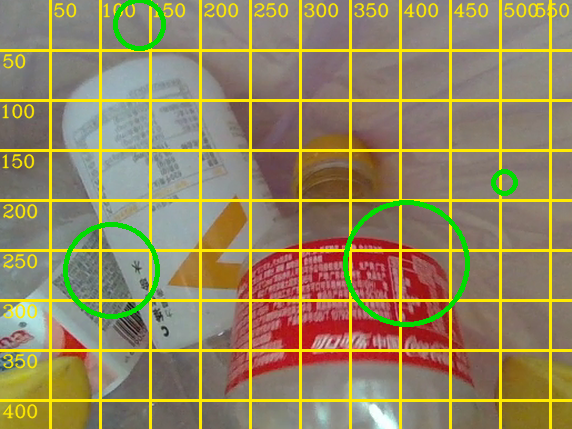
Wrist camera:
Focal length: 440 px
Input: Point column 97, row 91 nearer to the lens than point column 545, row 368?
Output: No.
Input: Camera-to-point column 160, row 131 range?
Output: About 15.4 cm.
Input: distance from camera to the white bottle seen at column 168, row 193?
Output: About 15.0 cm.
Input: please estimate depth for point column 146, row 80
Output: About 15.7 cm.
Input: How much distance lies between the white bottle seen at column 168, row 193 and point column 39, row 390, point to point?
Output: About 8.3 cm.
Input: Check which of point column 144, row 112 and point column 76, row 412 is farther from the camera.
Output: Point column 144, row 112.
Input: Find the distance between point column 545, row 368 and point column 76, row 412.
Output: About 9.3 cm.
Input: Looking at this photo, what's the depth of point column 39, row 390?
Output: About 7.6 cm.
